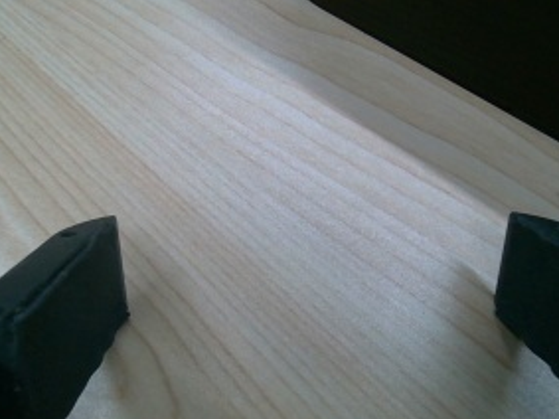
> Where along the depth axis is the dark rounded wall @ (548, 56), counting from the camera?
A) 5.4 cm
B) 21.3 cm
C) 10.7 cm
C
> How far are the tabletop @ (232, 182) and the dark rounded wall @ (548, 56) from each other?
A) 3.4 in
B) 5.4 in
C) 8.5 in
A
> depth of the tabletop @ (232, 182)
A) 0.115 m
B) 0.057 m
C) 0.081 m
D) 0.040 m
A
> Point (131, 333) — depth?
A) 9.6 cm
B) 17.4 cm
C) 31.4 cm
A
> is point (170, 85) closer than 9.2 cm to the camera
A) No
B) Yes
A
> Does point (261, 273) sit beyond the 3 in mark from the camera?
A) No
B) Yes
B
